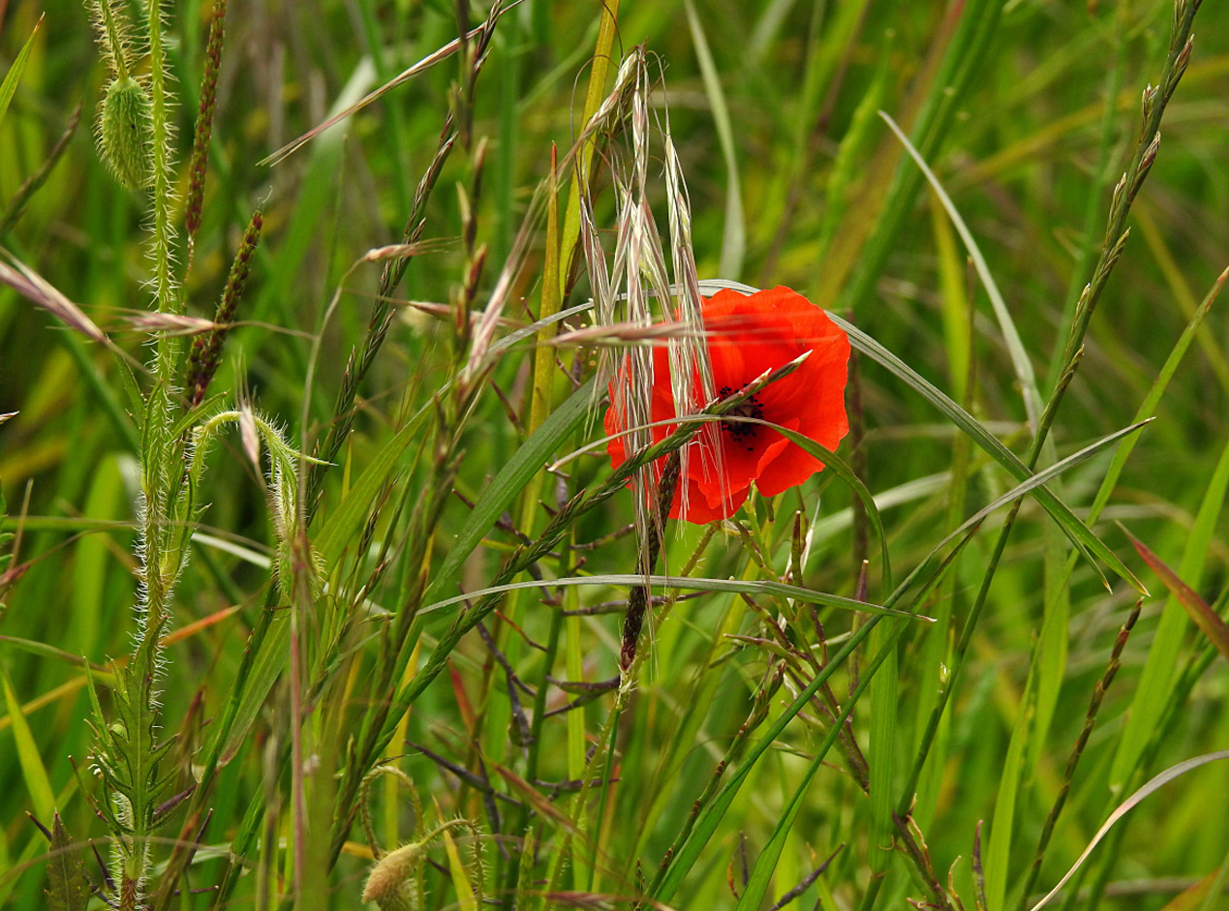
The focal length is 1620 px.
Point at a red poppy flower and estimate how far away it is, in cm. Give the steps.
Location: (777, 402)
Endpoints: (689, 520), (812, 303)
Span in the image = sqrt((812 - 689)^2 + (520 - 303)^2) = 249 px
Physical span ≈ 4.9 cm
Depth = focal length * physical span / span in the image = 1620 * 4.9 / 249 = 31.9 cm
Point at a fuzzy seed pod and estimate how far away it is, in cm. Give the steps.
Location: (127, 133)
Endpoints: (122, 77), (132, 189)
Span in the image = sqrt((132 - 122)^2 + (189 - 77)^2) = 112 px
Physical span ≈ 2.1 cm
Depth = focal length * physical span / span in the image = 1620 * 2.1 / 112 = 30.4 cm
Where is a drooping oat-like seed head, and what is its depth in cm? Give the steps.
Location: (647, 273)
Endpoints: (629, 55), (658, 527)
Span in the image = sqrt((658 - 629)^2 + (527 - 55)^2) = 473 px
Physical span ≈ 8.5 cm
Depth = focal length * physical span / span in the image = 1620 * 8.5 / 473 = 29.1 cm
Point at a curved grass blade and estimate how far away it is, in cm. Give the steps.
Location: (693, 589)
Endpoints: (424, 607), (929, 618)
Span in the image = sqrt((929 - 424)^2 + (618 - 607)^2) = 505 px
Physical span ≈ 9.1 cm
Depth = focal length * physical span / span in the image = 1620 * 9.1 / 505 = 29.2 cm
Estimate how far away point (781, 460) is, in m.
0.33
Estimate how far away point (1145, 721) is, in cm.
38.9
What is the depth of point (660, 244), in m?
0.29
